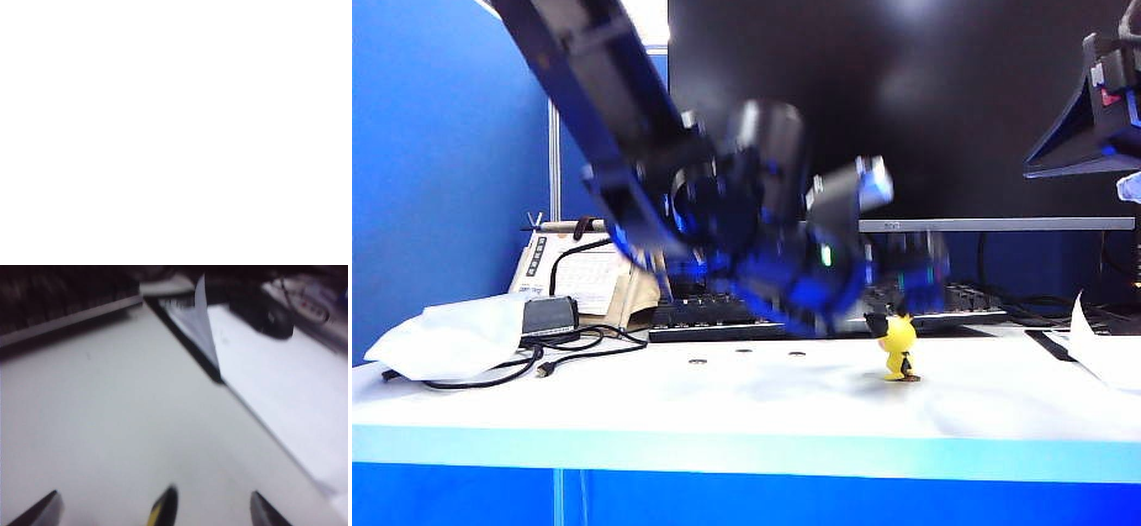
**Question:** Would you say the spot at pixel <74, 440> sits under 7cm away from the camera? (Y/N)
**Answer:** N

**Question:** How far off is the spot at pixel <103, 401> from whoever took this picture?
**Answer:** 21.0cm

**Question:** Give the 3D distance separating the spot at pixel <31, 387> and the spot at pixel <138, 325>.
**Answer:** 15.0cm

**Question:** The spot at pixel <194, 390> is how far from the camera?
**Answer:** 24.9cm

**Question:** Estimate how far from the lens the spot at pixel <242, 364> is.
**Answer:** 29.9cm

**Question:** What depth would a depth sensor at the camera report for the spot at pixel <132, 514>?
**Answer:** 15.4cm

